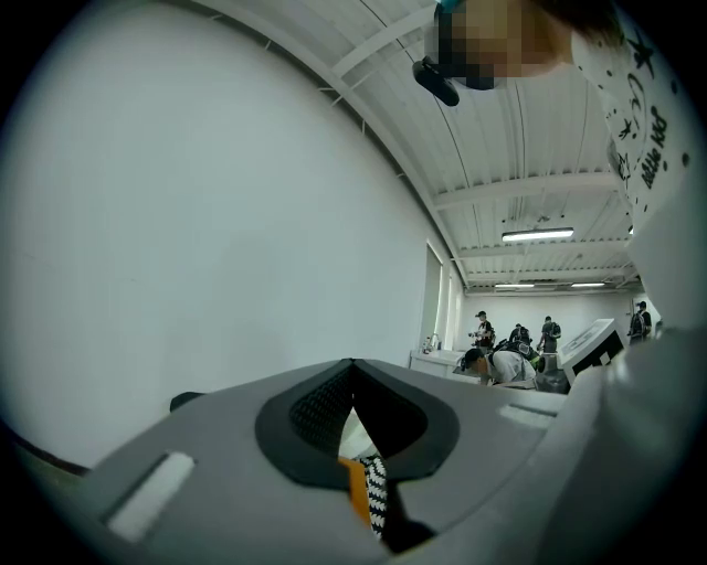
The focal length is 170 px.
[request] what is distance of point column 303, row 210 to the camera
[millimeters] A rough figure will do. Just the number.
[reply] 822
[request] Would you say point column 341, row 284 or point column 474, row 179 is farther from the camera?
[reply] point column 474, row 179
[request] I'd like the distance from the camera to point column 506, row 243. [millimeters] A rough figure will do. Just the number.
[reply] 2574
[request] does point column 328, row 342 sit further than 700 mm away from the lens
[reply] yep
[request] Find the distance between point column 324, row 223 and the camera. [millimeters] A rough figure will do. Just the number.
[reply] 928
